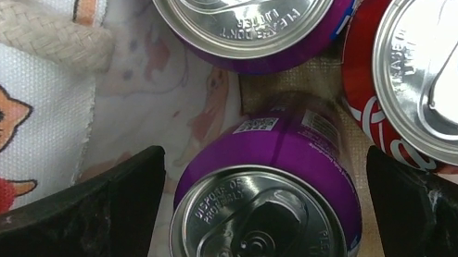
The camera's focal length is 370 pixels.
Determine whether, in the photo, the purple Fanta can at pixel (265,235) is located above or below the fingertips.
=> below
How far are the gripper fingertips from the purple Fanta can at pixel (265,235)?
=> about 4.9 cm
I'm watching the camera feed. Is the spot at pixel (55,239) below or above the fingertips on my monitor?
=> below
